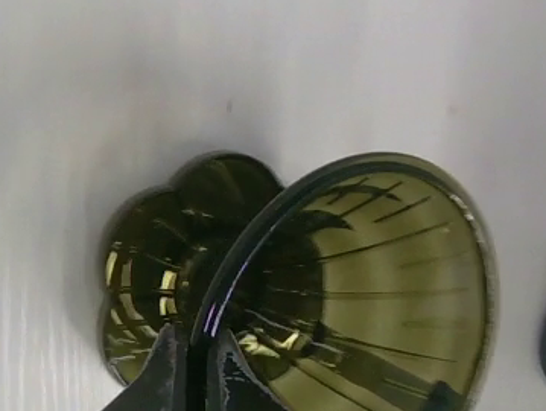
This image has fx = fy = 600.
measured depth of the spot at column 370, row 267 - 19.6 centimeters.
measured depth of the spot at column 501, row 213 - 29.2 centimeters.
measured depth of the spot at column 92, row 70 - 18.6 centimeters.
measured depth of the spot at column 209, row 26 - 20.2 centimeters.
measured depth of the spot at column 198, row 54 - 20.2 centimeters.
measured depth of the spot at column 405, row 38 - 24.4 centimeters.
